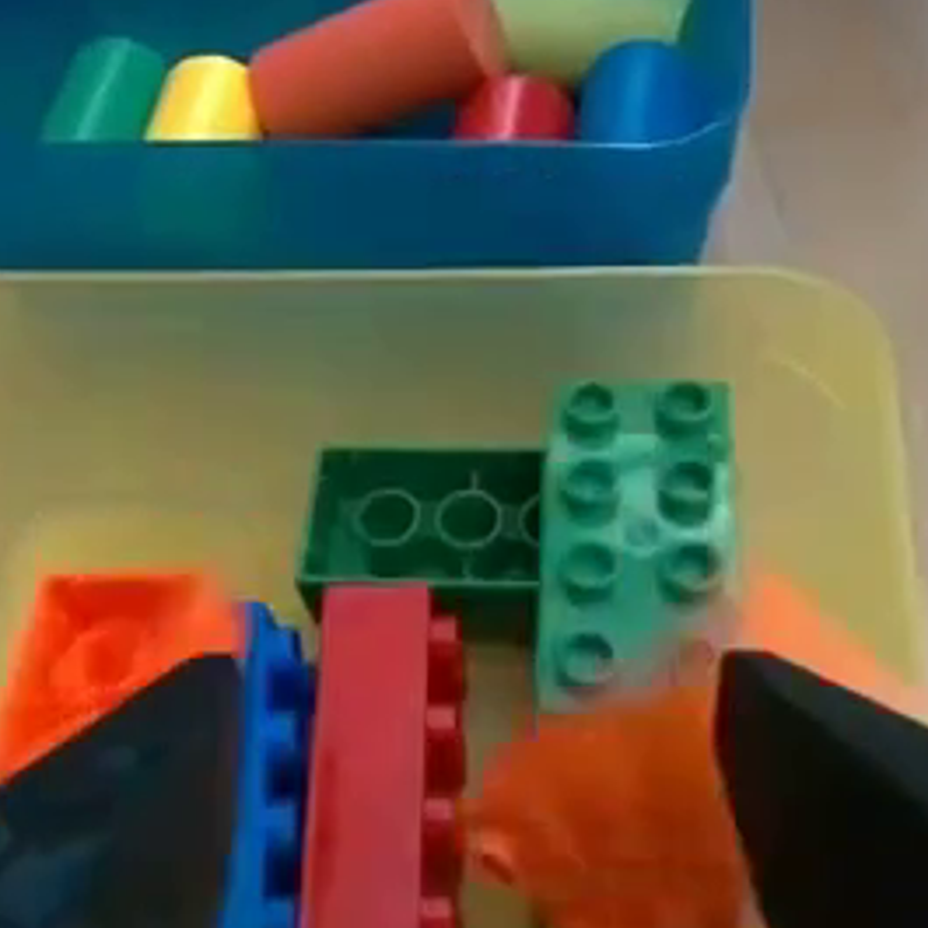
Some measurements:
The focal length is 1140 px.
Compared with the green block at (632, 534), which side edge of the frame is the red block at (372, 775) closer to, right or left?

left

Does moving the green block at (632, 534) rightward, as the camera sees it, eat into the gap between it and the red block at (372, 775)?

no

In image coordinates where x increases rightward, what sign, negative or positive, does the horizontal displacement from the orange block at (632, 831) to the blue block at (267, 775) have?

negative

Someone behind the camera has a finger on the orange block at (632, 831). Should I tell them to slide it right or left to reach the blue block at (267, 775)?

left

